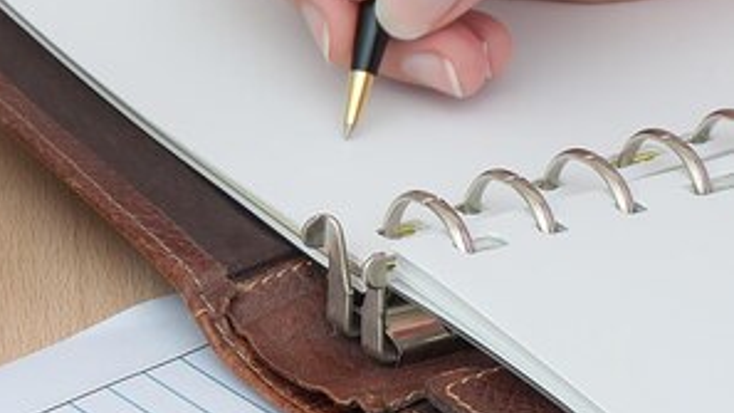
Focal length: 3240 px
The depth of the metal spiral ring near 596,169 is 57.4 cm.
